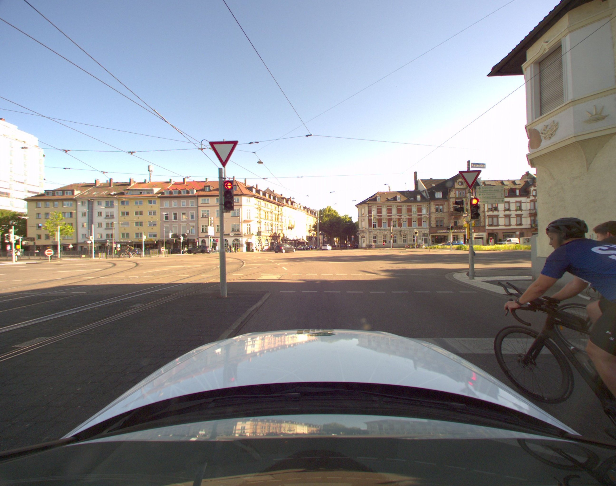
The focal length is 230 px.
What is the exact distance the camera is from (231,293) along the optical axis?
6790 millimetres

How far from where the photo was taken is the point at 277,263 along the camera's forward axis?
55.9 ft

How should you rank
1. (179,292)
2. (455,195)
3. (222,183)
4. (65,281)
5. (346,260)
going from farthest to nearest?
(455,195)
(346,260)
(65,281)
(179,292)
(222,183)

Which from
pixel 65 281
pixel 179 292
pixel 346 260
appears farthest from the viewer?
pixel 346 260

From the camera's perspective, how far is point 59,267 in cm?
1916

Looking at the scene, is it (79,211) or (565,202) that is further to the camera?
(79,211)

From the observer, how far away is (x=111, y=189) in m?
61.5

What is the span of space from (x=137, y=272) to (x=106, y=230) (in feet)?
206

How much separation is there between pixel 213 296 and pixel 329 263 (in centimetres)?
1071

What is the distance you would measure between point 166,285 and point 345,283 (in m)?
6.46

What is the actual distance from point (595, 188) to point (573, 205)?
0.65 metres

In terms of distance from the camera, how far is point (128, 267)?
1657 cm

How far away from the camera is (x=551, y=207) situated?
7.10m

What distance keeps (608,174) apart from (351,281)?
7277 millimetres

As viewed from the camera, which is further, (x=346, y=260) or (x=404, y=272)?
(x=346, y=260)

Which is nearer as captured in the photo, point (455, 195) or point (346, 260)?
point (346, 260)

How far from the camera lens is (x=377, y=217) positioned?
2252 inches

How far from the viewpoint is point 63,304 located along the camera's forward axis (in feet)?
18.6

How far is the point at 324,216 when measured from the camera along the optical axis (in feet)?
223

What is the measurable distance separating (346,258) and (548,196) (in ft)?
47.6

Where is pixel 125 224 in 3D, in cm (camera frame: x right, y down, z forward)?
(-4744, -425, 5861)

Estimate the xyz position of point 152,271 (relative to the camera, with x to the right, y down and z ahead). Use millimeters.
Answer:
(-8970, 1668, 12954)

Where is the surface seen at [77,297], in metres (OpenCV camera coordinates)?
(-6.76, 1.59, 6.62)
